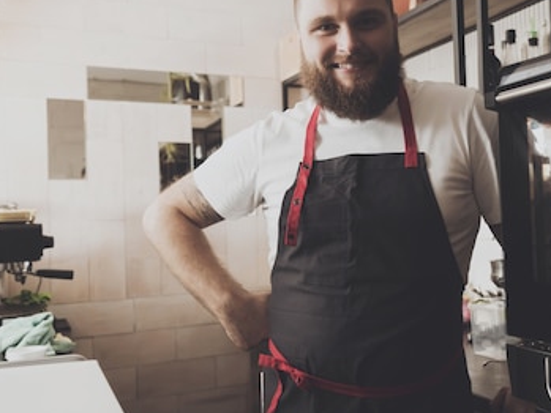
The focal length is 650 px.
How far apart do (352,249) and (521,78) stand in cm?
51

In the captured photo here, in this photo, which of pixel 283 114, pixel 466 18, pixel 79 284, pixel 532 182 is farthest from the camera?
pixel 79 284

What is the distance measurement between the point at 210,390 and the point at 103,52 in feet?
6.23

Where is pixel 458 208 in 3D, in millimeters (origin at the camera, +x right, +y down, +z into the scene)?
(412, 5, 1424)

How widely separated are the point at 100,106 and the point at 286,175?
2218mm

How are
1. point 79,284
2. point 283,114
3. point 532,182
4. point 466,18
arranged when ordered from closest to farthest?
point 532,182 → point 283,114 → point 466,18 → point 79,284

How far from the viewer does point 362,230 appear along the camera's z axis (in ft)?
4.54

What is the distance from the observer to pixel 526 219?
4.42ft

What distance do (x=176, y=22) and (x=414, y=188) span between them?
2.60 meters

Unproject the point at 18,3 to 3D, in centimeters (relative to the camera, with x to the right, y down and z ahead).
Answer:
(-126, -101, 342)

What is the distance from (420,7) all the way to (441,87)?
0.98 meters

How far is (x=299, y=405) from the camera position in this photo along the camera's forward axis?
1406 millimetres

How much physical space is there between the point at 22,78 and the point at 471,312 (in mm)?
2488

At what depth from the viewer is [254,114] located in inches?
150

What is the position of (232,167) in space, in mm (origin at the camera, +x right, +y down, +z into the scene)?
(-105, -98, 1675)

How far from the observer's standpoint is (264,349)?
3429mm

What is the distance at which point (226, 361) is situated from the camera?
369cm

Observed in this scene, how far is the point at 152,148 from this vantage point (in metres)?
3.63

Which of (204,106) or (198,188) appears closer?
(198,188)

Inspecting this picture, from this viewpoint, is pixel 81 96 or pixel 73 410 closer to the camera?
pixel 73 410

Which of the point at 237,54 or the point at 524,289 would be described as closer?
the point at 524,289

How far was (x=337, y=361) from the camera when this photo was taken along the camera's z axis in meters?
1.36

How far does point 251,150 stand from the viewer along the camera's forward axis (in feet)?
5.42
